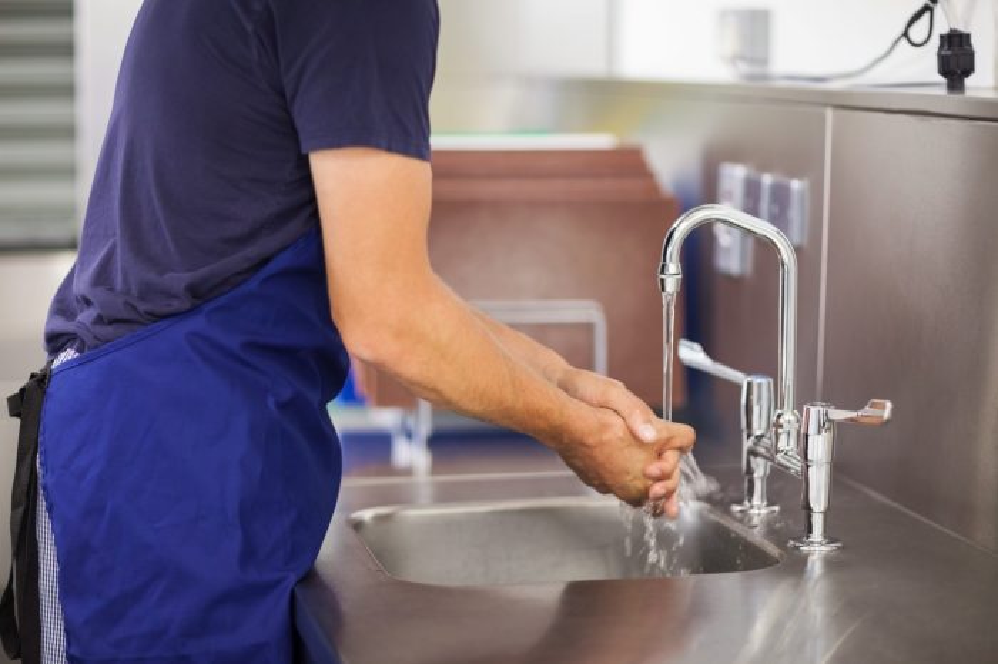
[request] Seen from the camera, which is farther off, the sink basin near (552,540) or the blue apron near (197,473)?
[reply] sink basin
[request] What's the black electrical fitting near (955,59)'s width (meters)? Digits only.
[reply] 0.03
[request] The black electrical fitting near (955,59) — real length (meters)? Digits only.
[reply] 0.06
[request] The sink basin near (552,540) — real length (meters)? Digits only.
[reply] 0.43
